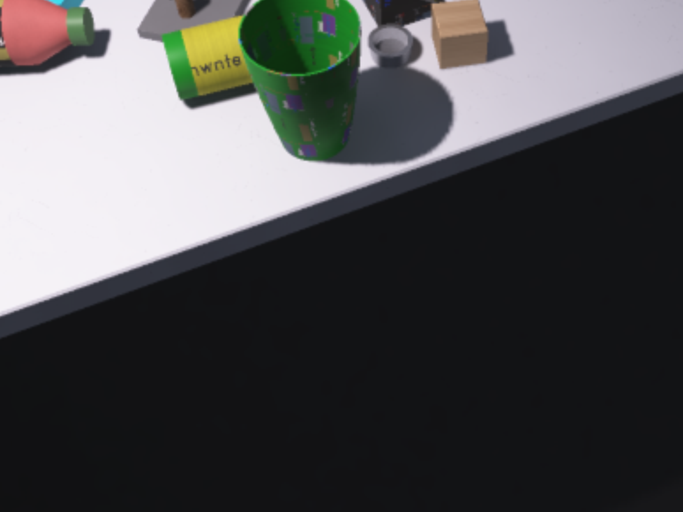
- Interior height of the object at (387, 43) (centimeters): 1.1
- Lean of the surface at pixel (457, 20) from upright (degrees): 90
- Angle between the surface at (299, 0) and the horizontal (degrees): 86
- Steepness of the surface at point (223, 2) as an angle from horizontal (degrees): 0
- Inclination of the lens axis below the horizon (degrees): 59
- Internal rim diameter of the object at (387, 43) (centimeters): 2.9
